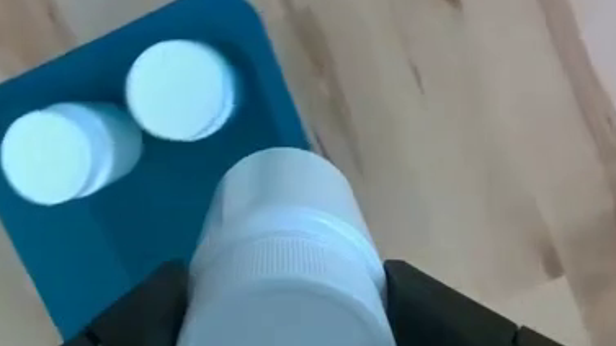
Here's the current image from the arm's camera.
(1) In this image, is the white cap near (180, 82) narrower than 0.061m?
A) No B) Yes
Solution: B)
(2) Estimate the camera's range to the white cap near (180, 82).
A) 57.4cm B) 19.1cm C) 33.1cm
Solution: B)
